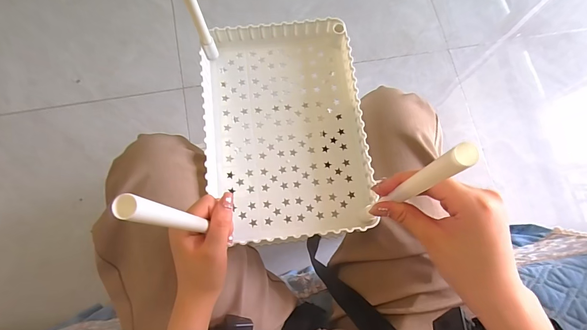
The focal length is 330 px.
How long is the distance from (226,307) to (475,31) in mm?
1155

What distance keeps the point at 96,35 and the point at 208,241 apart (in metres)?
0.970

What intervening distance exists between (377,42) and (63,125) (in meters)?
0.940

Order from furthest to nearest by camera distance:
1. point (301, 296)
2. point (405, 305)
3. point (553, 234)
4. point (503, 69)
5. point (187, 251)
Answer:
point (503, 69), point (553, 234), point (301, 296), point (405, 305), point (187, 251)

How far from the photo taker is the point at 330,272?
0.488 metres

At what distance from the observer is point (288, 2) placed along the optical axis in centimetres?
104.6

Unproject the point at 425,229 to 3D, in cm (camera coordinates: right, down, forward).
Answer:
(10.3, 5.0, 25.7)

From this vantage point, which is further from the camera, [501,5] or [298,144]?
[501,5]

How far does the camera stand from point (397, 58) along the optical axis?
1.011 metres

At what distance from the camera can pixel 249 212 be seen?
0.410 metres

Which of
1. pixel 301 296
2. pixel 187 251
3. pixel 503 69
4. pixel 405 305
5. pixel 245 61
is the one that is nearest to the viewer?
pixel 187 251

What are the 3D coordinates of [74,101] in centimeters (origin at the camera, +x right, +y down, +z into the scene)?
(-61.4, -17.9, 92.3)

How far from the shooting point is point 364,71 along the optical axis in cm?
100.0

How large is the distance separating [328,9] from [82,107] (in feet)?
2.598

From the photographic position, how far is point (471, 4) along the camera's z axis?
3.633 feet

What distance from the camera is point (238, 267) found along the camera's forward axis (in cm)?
39.6

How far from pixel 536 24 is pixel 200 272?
1.275 metres

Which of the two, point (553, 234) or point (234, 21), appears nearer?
point (553, 234)

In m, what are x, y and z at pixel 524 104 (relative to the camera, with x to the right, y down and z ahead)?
(0.695, -0.181, 0.987)

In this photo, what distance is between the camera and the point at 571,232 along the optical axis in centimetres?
64.7

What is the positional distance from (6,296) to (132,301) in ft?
2.205

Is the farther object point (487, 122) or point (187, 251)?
point (487, 122)

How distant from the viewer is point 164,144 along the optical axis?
0.399m
